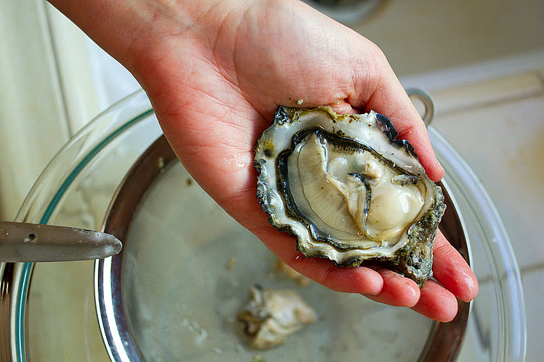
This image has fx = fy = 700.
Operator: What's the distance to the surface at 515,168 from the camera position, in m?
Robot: 0.421m
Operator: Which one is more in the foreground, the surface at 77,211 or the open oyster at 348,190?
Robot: the open oyster at 348,190
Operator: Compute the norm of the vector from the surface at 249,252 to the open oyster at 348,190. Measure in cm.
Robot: 8.8cm
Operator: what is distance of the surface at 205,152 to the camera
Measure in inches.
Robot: 12.4in
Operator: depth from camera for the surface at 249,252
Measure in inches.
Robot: 14.7in
